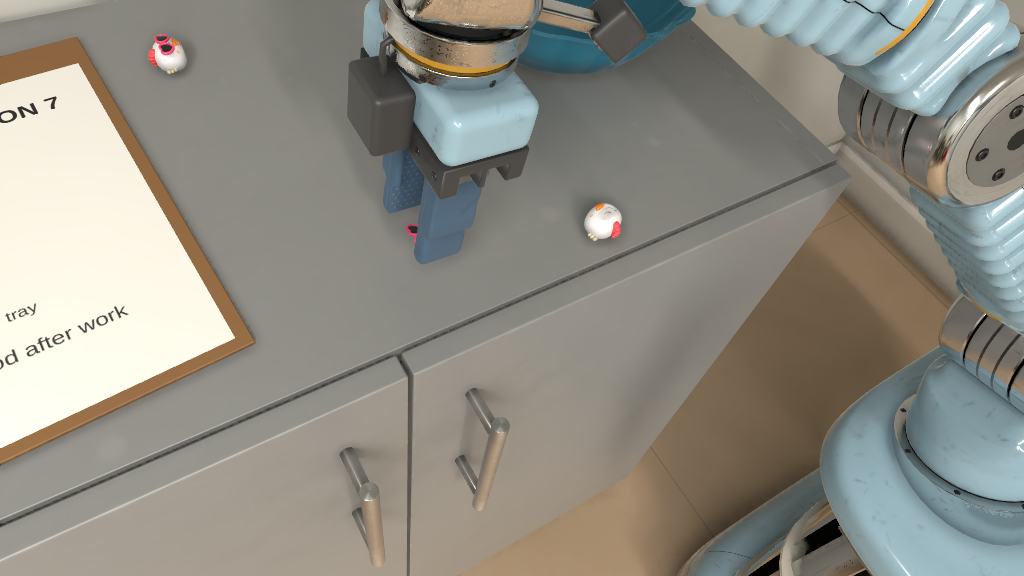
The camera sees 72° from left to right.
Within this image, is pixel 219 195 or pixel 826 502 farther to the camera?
pixel 826 502

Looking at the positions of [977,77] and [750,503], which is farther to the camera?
[750,503]

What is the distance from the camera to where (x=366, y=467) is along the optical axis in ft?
1.65

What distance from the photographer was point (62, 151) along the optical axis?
0.48m

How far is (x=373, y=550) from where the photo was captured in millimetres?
518

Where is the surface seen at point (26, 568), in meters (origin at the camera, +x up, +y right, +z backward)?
(-0.143, -0.248, -0.360)

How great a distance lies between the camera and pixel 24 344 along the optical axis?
1.312ft

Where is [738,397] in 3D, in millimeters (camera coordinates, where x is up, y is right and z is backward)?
(-212, 439, -1366)

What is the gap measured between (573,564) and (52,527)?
0.93m

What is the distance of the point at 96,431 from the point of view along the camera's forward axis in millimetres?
381

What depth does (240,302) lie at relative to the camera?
436 millimetres

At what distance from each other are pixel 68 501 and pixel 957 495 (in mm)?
739

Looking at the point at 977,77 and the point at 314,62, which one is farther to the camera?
the point at 314,62

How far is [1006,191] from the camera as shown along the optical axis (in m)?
0.41

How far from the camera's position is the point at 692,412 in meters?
1.33

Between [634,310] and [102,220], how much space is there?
37.5 centimetres

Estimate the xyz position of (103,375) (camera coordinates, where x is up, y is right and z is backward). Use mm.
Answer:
(-49, -229, -395)

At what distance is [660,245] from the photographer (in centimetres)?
50.7

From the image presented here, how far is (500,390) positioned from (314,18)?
1.157 feet

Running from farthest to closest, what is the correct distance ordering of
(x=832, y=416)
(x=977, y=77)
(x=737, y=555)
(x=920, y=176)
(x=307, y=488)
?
(x=832, y=416) > (x=737, y=555) > (x=307, y=488) > (x=920, y=176) > (x=977, y=77)

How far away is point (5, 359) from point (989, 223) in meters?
0.59

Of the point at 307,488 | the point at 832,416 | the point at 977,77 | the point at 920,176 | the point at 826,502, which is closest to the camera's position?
the point at 977,77

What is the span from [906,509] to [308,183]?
2.145 feet
